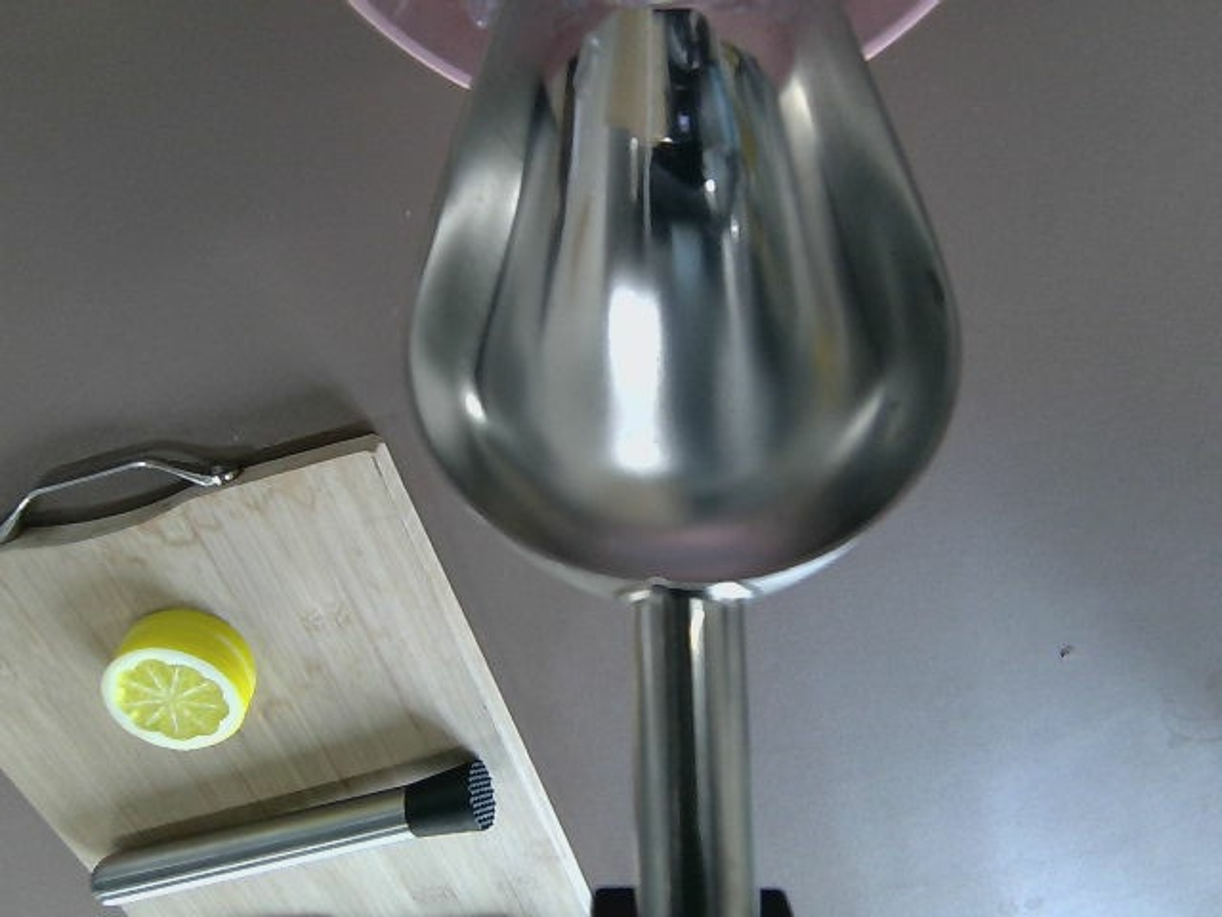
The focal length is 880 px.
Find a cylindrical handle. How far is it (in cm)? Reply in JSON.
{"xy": [686, 747], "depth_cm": 11.1}
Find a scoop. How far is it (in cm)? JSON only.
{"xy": [686, 308], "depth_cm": 11.8}
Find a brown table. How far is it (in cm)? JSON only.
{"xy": [1070, 575], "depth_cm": 40.9}
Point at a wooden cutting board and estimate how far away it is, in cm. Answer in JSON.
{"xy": [346, 612], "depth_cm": 38.4}
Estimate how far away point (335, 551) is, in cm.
37.0
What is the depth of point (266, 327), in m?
0.343
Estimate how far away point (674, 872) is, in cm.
10.7
